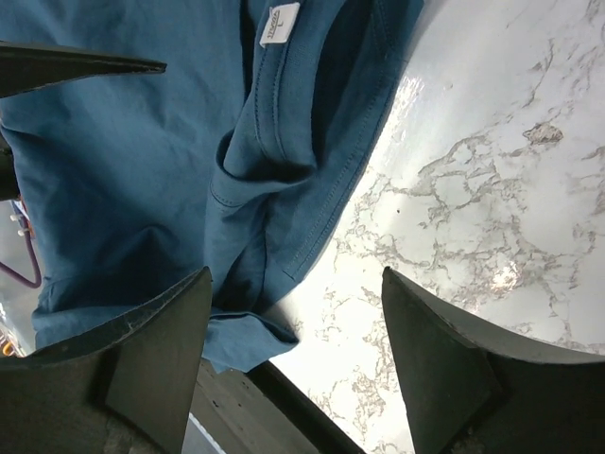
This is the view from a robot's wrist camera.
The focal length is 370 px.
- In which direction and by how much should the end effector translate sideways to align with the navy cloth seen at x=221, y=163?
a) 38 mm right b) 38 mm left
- b) 38 mm left
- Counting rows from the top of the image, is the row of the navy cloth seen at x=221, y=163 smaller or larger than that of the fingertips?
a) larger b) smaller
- b) smaller
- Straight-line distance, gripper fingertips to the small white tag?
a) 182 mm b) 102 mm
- b) 102 mm
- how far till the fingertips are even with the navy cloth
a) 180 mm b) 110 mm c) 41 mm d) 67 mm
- d) 67 mm
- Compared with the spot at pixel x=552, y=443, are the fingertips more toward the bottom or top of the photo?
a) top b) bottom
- a) top
